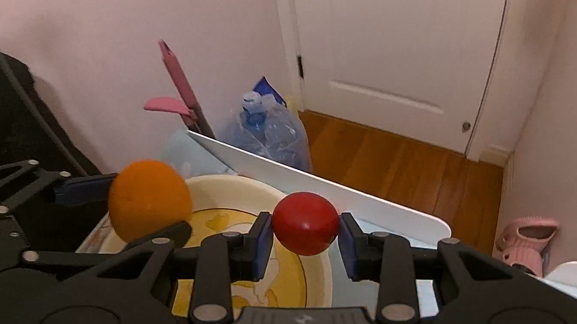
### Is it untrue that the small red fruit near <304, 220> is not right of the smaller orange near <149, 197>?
yes

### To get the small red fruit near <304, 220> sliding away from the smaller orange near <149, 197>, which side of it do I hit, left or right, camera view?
left

